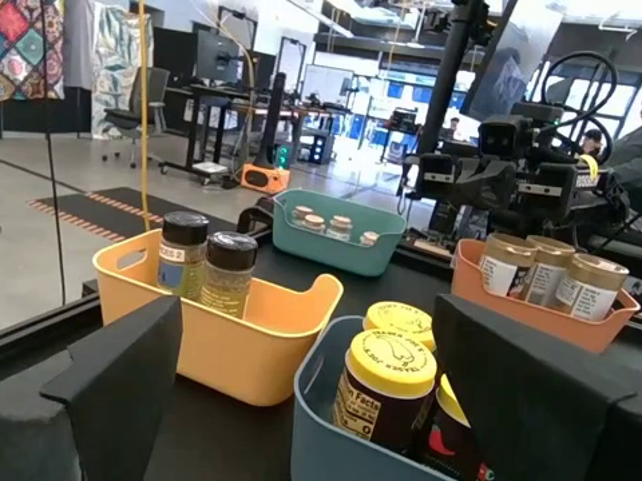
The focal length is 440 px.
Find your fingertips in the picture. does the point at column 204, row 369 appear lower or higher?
Lower
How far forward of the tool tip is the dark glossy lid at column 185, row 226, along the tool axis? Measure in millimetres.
~294 millimetres
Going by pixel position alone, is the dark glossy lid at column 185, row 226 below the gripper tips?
No
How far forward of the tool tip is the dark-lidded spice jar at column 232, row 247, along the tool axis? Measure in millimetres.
~255 millimetres
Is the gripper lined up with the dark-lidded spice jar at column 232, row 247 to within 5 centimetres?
No
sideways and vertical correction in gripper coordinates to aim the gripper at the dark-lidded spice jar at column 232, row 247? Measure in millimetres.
39 millimetres left / 75 millimetres down
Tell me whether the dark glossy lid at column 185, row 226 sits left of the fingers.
Yes
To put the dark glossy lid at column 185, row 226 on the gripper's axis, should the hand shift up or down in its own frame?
Down
